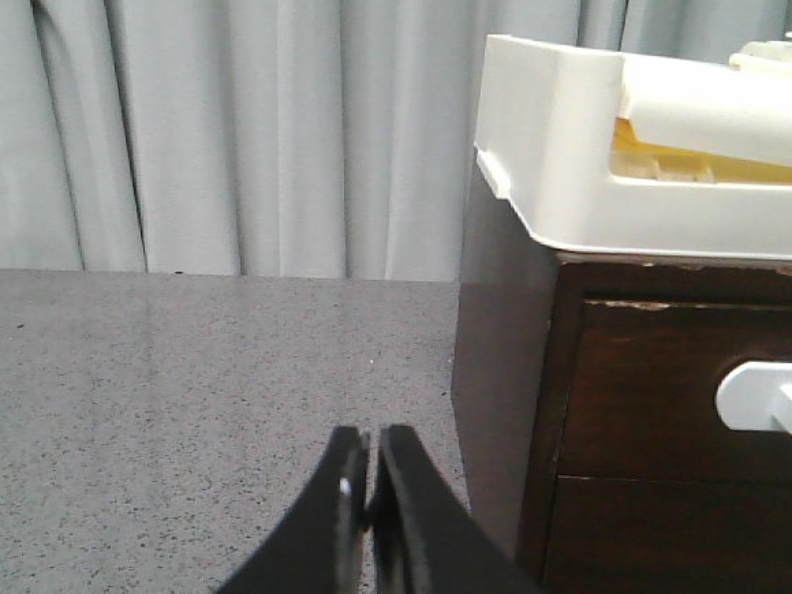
Say whether the white handle at pixel column 761, row 398 is less than 100 mm from the pincer tips.
(A) No
(B) Yes
A

Depth reading at the drawer at pixel column 652, row 361?
(A) 130 mm
(B) 258 mm
B

Gripper needs to go left or right to reach the drawer at pixel column 652, row 361?
(A) right
(B) left
A

